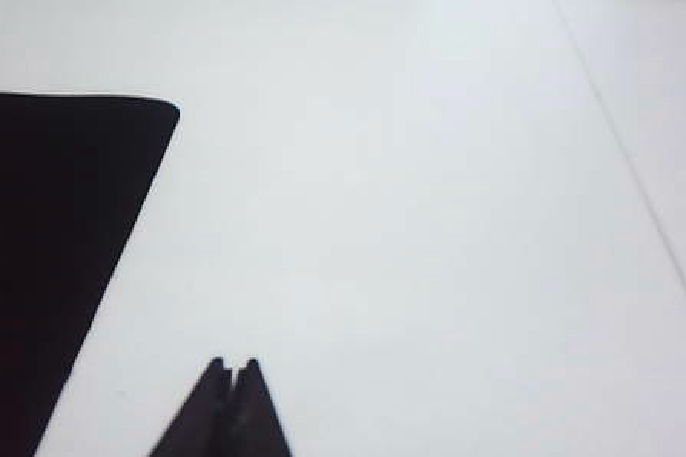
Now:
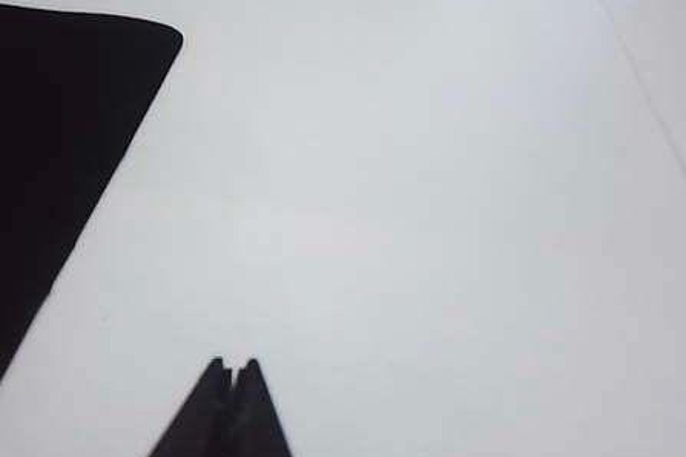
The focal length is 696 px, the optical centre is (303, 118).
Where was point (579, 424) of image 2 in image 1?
out of view
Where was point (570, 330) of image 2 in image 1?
[541, 371]
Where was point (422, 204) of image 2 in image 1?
[405, 259]
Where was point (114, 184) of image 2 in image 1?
[122, 262]
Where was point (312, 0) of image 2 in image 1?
[297, 62]
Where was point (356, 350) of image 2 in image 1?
[347, 405]
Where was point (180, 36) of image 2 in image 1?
[177, 110]
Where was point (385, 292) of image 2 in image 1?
[372, 347]
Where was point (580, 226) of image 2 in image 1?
[551, 268]
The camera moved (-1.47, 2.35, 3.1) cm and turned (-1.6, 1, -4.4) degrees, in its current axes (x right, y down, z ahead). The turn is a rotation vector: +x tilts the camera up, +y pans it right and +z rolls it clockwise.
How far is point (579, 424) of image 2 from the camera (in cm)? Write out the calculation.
In image 1: out of view, so can't triangulate
Estimated depth ≈ 23.0 cm
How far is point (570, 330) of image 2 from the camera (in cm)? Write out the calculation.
In image 1: (541, 371)
Lens distortion: small
Corrected for the turn = (541, 371) rotated by (1.6, -1, 4.4) degrees = (506, 365)
Disparity in x = 506 - 570 = -64 px
Pixels from centre = 506 - 303 = 203 px
Depth = (focal length · move right - pixels from centre · move ahead) / disparity = (696 · (-1.47) - 203 · 3.1) / (-64) = (-1023.12 - 629.3) / (-64) = -1652.42 / (-64) = 25.8 cm
